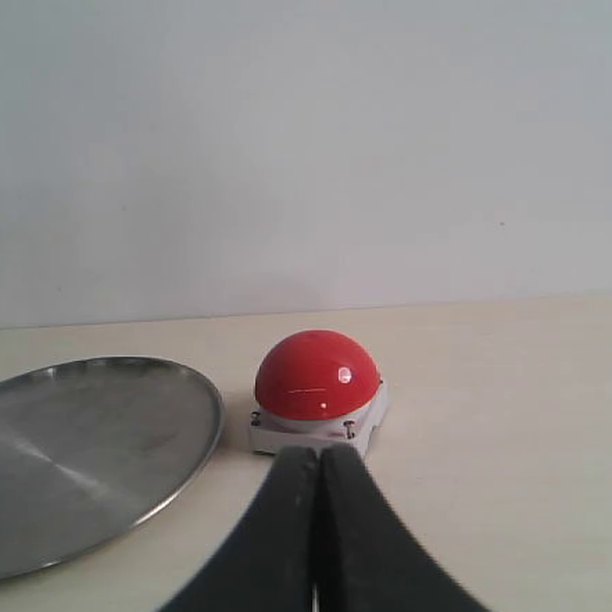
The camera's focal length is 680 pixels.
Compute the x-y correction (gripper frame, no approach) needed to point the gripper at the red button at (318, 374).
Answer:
Right by 6 mm, down by 134 mm.
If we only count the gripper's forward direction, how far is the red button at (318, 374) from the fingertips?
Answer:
318 mm.
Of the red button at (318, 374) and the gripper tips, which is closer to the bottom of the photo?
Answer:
The gripper tips.
